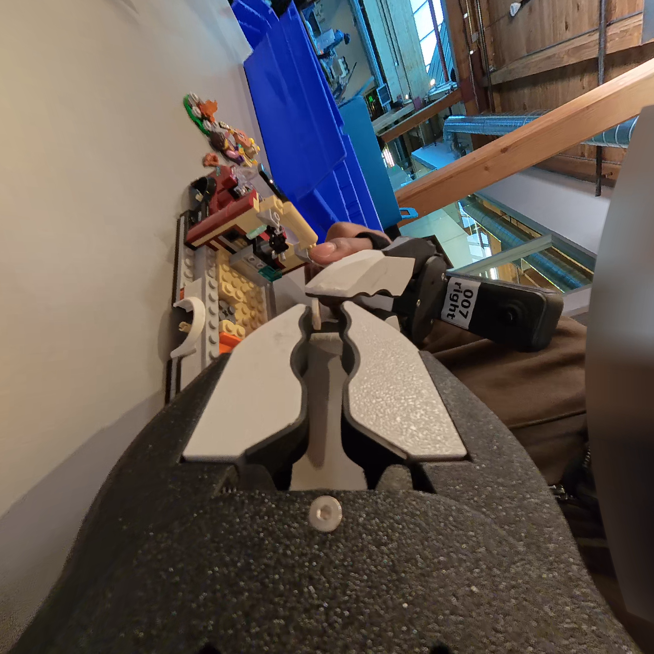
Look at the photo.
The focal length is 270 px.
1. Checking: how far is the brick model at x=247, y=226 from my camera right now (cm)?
Around 16.3 cm.
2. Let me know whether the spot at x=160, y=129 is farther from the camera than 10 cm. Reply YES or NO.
YES
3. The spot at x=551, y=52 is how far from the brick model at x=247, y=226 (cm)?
About 500.8 cm.
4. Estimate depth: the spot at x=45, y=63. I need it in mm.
I'd say 132 mm.
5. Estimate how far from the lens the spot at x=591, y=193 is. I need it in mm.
That's 2990 mm.
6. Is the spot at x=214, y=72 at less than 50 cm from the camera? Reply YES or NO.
YES
